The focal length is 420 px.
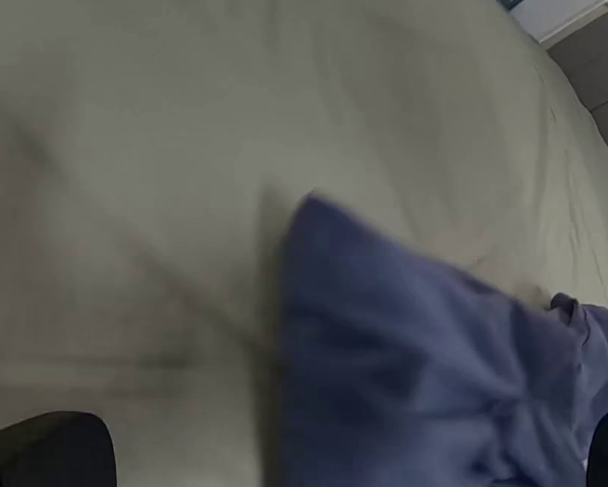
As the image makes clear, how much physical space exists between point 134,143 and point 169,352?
7.2 centimetres

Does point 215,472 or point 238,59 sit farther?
point 238,59

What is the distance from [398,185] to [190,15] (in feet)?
0.475

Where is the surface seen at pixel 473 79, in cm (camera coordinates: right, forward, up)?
(18.7, 42.1, 18.2)

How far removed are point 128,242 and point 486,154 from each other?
32.9 centimetres

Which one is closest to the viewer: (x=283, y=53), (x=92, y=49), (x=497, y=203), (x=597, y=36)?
(x=92, y=49)

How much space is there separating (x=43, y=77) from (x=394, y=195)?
0.182 m

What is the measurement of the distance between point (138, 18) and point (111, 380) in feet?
0.466

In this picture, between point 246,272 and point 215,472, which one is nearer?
point 215,472

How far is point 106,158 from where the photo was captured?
131 millimetres

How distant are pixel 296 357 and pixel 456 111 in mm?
286

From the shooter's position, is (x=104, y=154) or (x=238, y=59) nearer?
(x=104, y=154)

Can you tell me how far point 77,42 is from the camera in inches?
5.28

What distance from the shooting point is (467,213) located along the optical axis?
28.6 cm

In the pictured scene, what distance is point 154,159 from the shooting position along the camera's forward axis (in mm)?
143

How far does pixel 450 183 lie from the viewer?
0.931 ft

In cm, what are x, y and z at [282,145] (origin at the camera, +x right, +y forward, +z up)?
(-1.0, 18.7, 4.4)

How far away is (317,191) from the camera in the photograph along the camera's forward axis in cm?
19.2

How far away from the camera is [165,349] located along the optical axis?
124 mm

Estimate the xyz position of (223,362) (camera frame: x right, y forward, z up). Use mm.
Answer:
(-27, 135, -39)

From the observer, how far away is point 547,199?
45.3cm

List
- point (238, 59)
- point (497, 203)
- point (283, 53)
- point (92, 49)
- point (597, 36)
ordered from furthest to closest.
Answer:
1. point (597, 36)
2. point (497, 203)
3. point (283, 53)
4. point (238, 59)
5. point (92, 49)

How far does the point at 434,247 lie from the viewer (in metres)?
0.241
